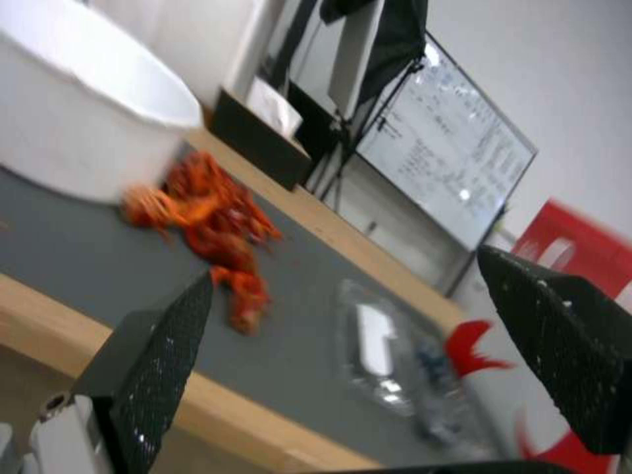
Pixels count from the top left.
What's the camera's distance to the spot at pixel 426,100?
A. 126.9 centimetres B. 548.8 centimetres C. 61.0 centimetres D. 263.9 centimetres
D. 263.9 centimetres
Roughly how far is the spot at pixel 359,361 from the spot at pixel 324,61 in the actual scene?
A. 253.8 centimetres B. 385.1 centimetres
A. 253.8 centimetres
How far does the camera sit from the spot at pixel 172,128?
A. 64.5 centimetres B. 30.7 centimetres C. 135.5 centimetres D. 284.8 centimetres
B. 30.7 centimetres
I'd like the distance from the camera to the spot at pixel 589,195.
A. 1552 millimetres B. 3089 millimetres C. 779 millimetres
B. 3089 millimetres
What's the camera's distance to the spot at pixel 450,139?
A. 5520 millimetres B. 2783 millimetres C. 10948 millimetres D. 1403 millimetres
B. 2783 millimetres
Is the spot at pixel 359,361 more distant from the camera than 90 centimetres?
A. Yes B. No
B. No
